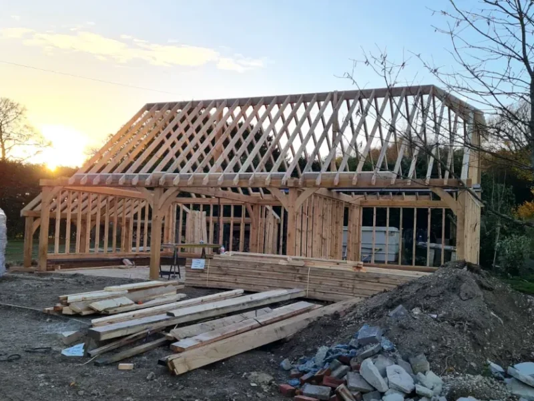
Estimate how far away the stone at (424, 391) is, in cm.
413.3
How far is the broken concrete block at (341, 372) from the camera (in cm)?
465.6
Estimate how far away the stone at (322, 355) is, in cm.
515.0
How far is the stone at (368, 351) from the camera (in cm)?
476.6
